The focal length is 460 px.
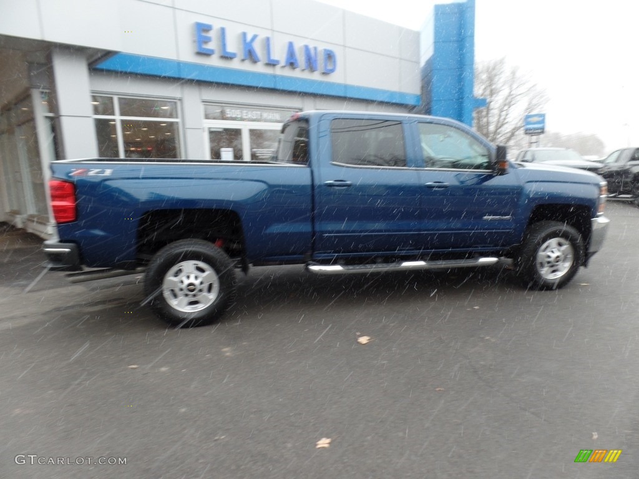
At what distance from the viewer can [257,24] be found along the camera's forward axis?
1323cm

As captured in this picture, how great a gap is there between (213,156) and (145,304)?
8.71 m

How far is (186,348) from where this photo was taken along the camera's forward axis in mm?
3977

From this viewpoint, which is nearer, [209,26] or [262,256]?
[262,256]

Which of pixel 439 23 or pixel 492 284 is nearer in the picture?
pixel 492 284

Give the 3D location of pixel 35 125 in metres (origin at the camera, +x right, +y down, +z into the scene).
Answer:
(-6.16, -2.48, 9.90)

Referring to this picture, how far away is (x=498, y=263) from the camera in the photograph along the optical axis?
275 inches

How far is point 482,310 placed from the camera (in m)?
4.79

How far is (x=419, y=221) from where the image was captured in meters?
5.00

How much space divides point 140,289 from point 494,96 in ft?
126

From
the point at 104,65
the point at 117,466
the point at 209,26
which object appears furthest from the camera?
the point at 209,26

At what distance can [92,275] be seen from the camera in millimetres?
4262

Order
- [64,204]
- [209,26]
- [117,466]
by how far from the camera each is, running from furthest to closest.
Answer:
[209,26]
[64,204]
[117,466]

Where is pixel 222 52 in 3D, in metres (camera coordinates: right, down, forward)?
(-2.63, -5.06, 12.38)

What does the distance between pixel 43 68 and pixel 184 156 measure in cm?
381

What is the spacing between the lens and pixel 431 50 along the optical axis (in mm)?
18672

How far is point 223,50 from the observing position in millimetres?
12375

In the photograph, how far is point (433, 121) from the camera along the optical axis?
523 cm

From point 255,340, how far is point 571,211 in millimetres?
4073

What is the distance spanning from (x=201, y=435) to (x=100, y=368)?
1421 millimetres

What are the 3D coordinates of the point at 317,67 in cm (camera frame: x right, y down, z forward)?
(-5, -565, 1498)

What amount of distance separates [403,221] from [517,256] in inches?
62.8
